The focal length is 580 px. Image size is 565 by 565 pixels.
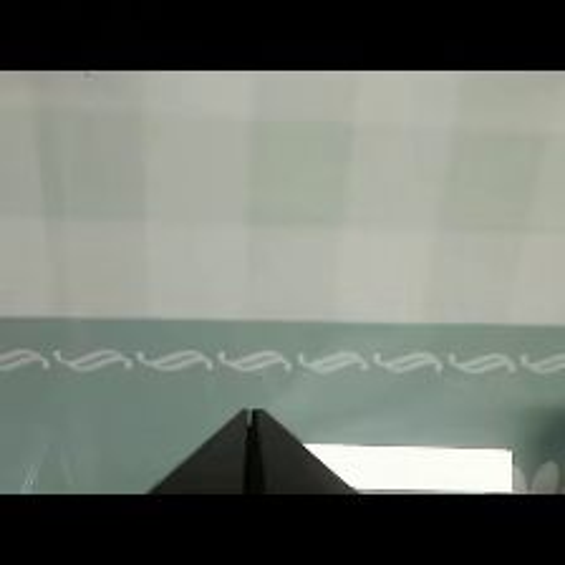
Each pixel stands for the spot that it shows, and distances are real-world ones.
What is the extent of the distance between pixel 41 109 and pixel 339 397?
182 mm

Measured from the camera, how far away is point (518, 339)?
27.9 centimetres

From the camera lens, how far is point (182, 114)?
0.741ft

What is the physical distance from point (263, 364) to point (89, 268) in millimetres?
90

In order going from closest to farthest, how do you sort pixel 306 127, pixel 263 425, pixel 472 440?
1. pixel 263 425
2. pixel 306 127
3. pixel 472 440

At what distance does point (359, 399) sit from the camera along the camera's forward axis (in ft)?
0.93

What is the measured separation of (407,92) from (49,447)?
0.23 m

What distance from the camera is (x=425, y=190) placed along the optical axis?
247 mm

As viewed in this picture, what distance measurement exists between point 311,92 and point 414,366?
137mm

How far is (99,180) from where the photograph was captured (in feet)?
0.76

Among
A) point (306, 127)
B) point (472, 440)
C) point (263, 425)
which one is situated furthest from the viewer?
point (472, 440)

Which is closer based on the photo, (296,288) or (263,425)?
(263,425)

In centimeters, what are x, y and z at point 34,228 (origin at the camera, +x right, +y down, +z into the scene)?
(-8.7, -3.5, 23.7)

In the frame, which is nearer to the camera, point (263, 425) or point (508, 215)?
point (263, 425)

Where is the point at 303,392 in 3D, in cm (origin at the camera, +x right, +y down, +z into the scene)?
(2.8, 3.8, 28.0)

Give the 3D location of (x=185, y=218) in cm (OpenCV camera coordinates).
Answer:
(-2.5, -4.0, 24.2)

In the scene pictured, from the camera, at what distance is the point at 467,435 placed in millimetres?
297

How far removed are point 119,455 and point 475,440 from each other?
0.18 m

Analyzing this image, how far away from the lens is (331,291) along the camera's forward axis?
26.1cm

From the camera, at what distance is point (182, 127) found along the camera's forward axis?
0.23 meters

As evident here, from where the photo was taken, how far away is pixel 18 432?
0.27m

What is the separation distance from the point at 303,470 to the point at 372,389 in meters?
0.15
